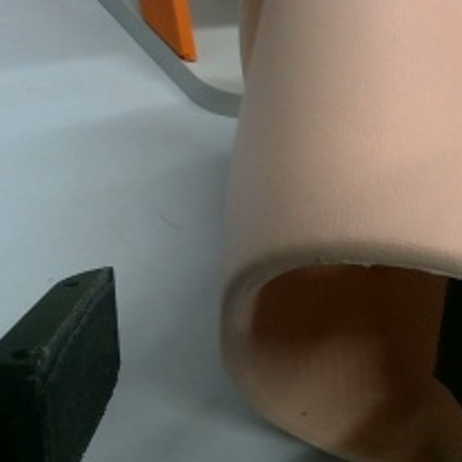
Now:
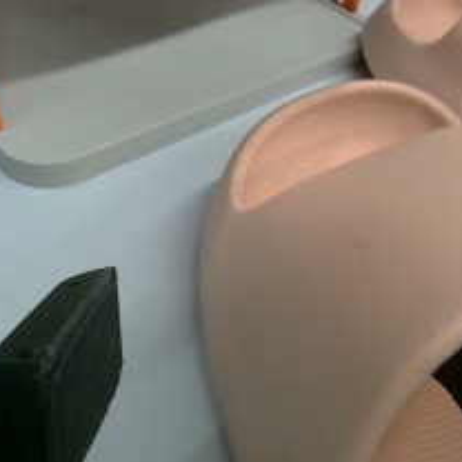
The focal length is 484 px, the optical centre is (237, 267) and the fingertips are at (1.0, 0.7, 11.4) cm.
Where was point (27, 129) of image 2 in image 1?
[215, 63]
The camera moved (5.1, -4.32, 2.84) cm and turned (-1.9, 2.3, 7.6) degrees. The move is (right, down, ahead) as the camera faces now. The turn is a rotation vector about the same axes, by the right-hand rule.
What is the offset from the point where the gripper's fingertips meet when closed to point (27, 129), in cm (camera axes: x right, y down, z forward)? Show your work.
Match in image 1: (215, 63)
Lens distortion: small
With the camera's turn undone = (215, 63) rotated by (1.9, -2.3, -7.6) degrees = (167, 49)
Disparity in x = 167 - 27 = 140 px
Pixels from centre = 167 - 237 = -70 px
Depth = (focal length × move right - pixels from centre × move ahead) / disparity = (484 × 5.1 - (-70) × 2.84) / 140 = (2468.4 - (-198.8)) / 140 = 2667.2 / 140 = 19.1 cm
Right of the camera = (x - centre x) × depth / focal length = (27 - 237) × 19.1 / 484 = -8.3 cm
Down from the camera = (y - centre y) × depth / focal length = (129 - 267) × 19.1 / 484 = -5.4 cm
From the fingertips = (right, down, depth) - fingertips = (-8.3, -5.4, 19.1) - (1.0, 0.7, 11.4) = (-9.3, -6.1, 7.7) cm
Would the fingertips close on that exact spot? no
